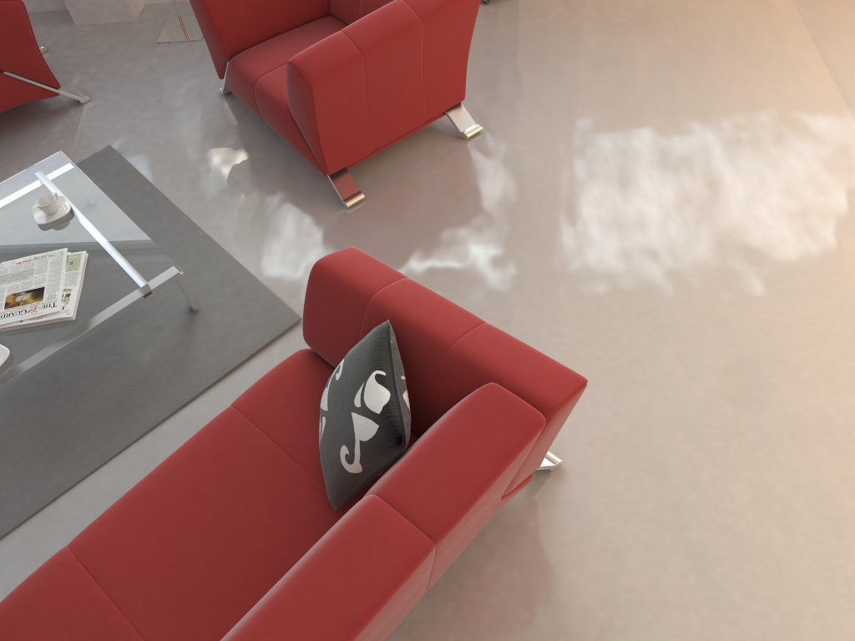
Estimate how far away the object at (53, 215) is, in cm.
310.6
